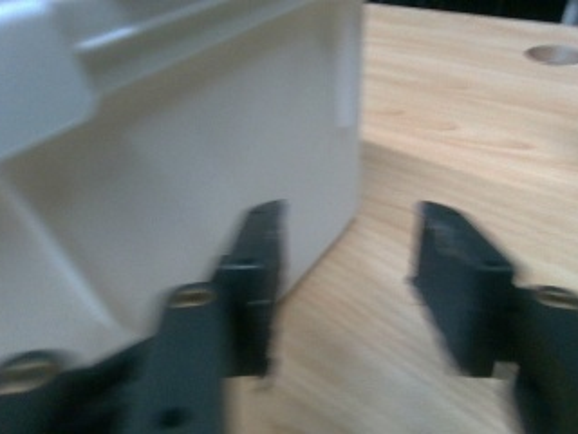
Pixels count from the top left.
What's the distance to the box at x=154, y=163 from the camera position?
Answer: Close to 94 millimeters.
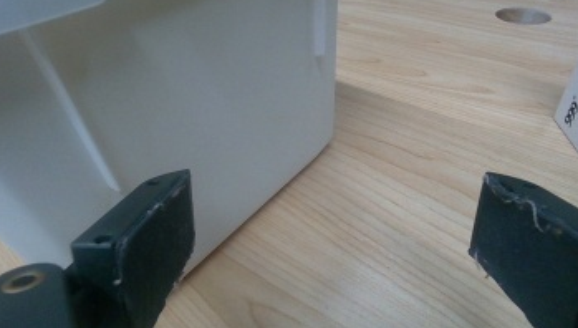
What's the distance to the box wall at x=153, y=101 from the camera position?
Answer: Close to 112 millimeters.
